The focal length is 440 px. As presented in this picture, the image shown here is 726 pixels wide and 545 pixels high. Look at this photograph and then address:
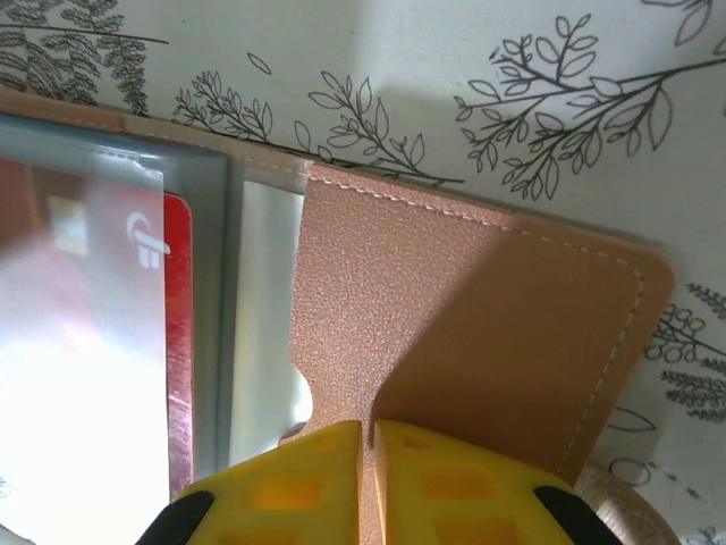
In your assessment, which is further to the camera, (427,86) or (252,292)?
(252,292)

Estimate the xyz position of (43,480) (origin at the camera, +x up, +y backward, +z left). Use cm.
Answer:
(-7.5, -15.7, 11.6)

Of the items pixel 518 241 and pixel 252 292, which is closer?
pixel 518 241

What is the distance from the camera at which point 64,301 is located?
0.102m

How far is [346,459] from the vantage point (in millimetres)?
72

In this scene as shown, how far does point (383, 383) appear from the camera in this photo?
8.6cm

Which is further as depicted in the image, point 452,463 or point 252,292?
point 252,292

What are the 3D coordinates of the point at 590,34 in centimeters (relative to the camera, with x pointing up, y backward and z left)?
(3.3, -6.1, -3.1)

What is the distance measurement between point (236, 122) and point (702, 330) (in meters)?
0.087

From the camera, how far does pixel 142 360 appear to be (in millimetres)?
100

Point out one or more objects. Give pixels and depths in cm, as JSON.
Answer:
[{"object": "red card", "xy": [176, 319], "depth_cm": 8.9}]

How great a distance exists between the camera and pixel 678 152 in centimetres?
6.1

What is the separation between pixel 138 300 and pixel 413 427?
0.201ft

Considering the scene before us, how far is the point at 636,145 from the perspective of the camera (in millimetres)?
63

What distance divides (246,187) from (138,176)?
1.9 cm

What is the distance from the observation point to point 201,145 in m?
0.089

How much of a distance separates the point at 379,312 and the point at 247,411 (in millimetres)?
44

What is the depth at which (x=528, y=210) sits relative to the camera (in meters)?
0.071
